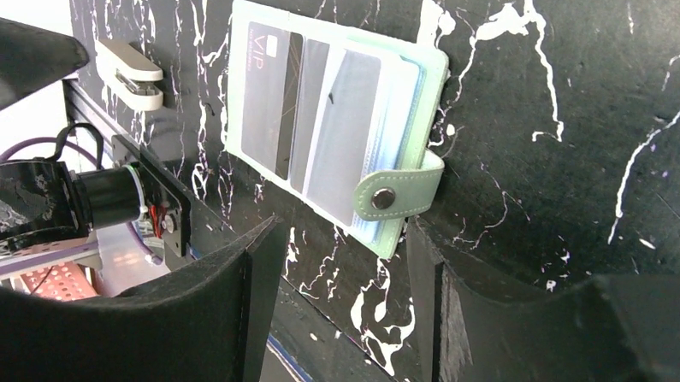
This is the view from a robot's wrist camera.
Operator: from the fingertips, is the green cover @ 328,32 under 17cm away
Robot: Yes.
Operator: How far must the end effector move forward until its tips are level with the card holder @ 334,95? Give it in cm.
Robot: ~7.3cm.
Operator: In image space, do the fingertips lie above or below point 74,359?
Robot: Above.
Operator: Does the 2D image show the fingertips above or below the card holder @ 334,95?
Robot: Below.
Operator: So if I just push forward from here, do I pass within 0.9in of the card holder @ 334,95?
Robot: Yes.
